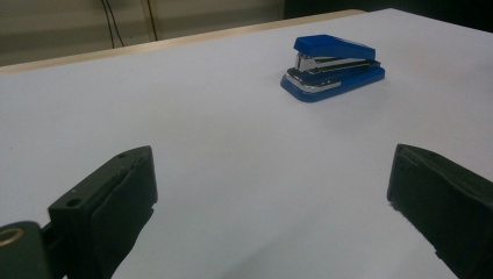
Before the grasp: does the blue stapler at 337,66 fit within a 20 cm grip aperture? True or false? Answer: true
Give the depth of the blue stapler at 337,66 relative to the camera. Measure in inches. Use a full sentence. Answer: The blue stapler at 337,66 lies at roughly 11.4 in from the camera.
